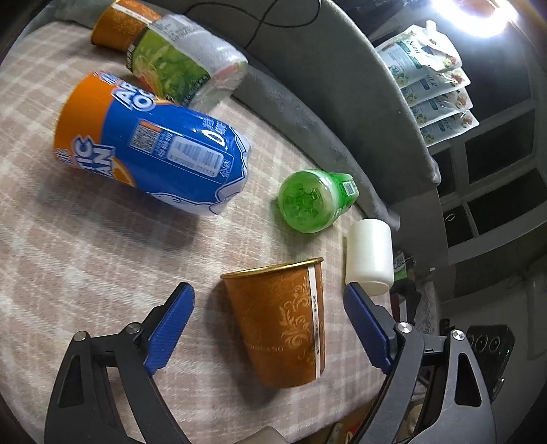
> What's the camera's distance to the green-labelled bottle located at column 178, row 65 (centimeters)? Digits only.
11.4
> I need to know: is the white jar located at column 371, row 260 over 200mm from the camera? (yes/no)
yes
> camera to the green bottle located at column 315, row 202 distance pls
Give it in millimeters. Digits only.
200
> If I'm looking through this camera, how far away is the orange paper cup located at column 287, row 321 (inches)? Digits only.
4.4
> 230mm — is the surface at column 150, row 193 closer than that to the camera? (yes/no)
yes
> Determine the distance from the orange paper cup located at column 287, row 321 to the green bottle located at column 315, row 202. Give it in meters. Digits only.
0.123
